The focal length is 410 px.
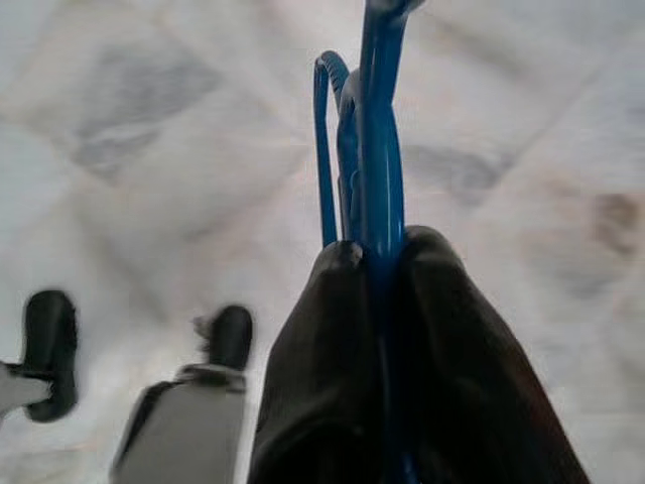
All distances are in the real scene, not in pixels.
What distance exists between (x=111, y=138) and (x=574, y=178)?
0.86 metres

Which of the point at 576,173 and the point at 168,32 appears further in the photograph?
the point at 576,173

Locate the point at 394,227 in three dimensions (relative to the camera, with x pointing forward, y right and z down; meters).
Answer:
(0.080, 0.014, -0.002)

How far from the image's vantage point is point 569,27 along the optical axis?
33.48 inches

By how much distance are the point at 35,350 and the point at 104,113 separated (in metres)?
0.37

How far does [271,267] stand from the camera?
663mm

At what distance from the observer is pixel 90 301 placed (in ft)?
2.08

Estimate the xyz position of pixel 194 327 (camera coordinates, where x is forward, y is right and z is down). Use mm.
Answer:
(650, -203, 138)

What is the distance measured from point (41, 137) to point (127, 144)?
0.13 m

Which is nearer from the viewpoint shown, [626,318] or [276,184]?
[276,184]

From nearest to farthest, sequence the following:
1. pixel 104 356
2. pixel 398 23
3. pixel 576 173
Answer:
pixel 398 23
pixel 104 356
pixel 576 173

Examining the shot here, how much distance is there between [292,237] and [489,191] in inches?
14.57

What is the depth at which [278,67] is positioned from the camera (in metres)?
0.66

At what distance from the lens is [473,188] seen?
2.398ft

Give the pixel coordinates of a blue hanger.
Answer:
(369, 152)

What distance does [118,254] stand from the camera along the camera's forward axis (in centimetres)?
63.7

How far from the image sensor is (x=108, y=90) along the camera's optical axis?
0.63m

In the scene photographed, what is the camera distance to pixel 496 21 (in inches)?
32.45
